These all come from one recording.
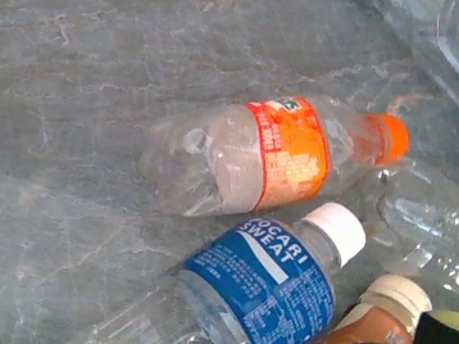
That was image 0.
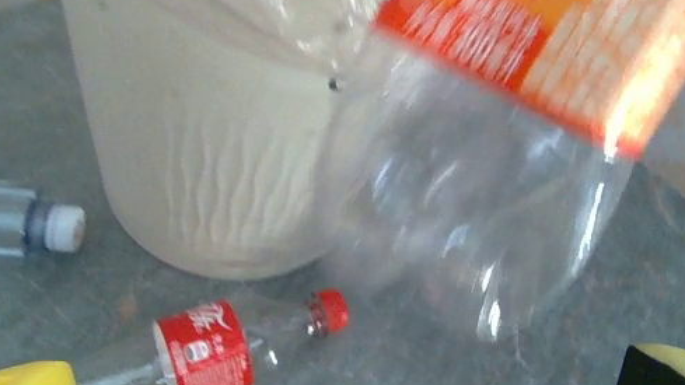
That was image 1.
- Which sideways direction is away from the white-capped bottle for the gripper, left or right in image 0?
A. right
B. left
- B.
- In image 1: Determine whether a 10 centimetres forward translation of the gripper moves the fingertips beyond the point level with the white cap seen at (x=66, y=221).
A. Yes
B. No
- B.
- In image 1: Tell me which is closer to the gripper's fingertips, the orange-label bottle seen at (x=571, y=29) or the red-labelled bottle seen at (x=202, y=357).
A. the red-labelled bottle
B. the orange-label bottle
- B.
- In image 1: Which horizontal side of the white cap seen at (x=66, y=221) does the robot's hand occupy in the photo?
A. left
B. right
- B.
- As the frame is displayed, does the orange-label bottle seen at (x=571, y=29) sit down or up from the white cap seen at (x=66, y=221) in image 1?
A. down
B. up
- B.
